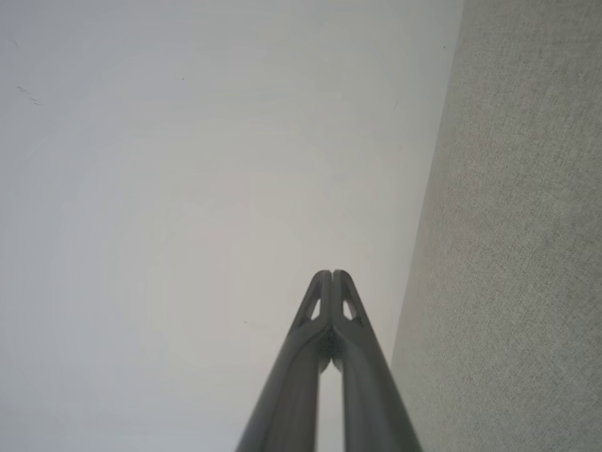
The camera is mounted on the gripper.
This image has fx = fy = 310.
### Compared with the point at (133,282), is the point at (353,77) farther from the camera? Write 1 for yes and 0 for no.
0

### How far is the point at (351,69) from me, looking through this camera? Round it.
48 cm

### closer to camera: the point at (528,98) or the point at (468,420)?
the point at (528,98)

